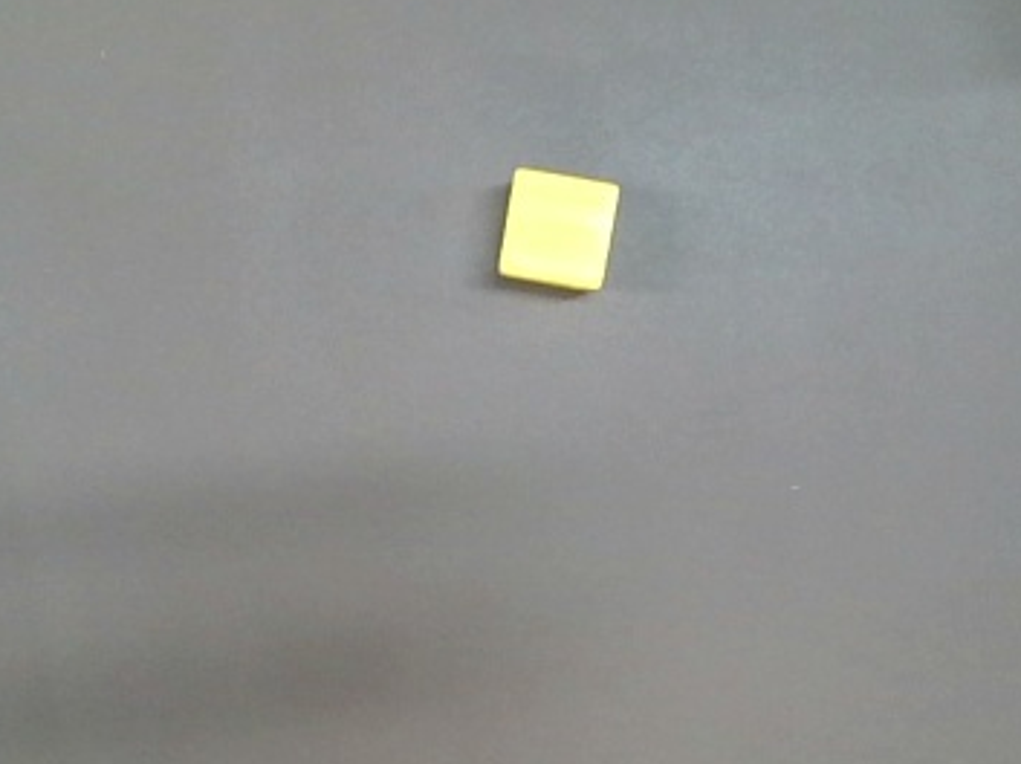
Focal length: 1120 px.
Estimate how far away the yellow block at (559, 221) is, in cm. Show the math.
Actual size ≈ 4.9 cm
Edge pixels: (550, 284), (566, 178)
Size in the image = √((566 − 550)² + (284 − 178)²) = 107 px
Depth = focal length × actual size / size in the image = 1120 × 4.9 / 107 = 51.3 cm
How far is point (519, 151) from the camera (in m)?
0.558
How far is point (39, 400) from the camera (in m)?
0.584
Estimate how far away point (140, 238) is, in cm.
56.8
